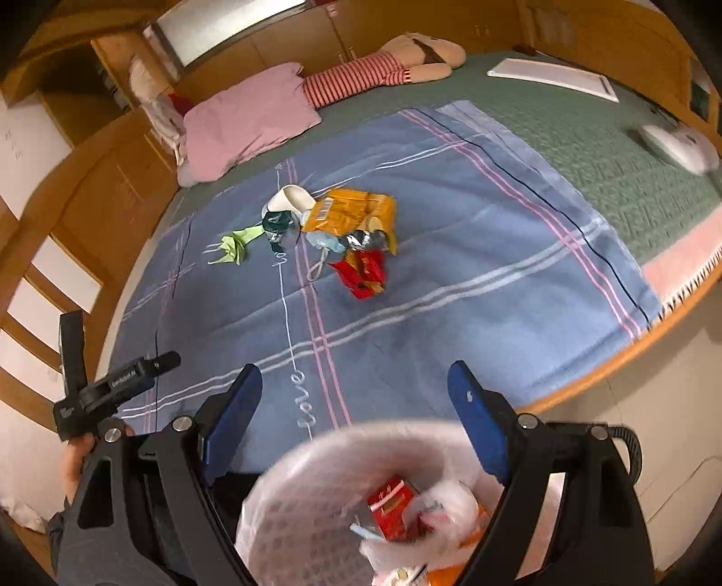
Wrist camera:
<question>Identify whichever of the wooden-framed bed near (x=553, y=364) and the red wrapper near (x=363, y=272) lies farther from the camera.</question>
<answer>Farther: the red wrapper</answer>
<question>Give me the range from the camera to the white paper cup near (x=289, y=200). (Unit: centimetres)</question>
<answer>The white paper cup near (x=289, y=200) sits about 41.3 centimetres away.</answer>
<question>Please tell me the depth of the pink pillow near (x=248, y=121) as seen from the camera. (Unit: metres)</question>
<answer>Somewhere near 0.767 metres.</answer>
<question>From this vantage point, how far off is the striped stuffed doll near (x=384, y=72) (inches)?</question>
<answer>The striped stuffed doll near (x=384, y=72) sits about 32.0 inches away.</answer>
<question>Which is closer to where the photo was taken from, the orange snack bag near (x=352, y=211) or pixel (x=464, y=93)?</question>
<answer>The orange snack bag near (x=352, y=211) is in front.</answer>
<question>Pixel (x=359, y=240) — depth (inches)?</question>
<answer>About 13.2 inches from the camera.</answer>
